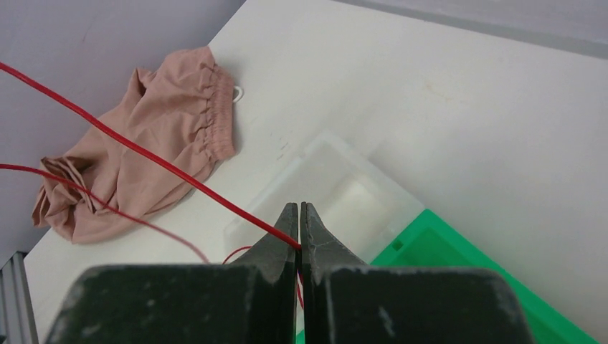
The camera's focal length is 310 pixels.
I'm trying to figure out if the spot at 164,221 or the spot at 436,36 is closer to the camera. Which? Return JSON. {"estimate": "spot at 436,36"}
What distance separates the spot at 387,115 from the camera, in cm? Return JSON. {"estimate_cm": 37}
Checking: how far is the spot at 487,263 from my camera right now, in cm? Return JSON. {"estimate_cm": 20}
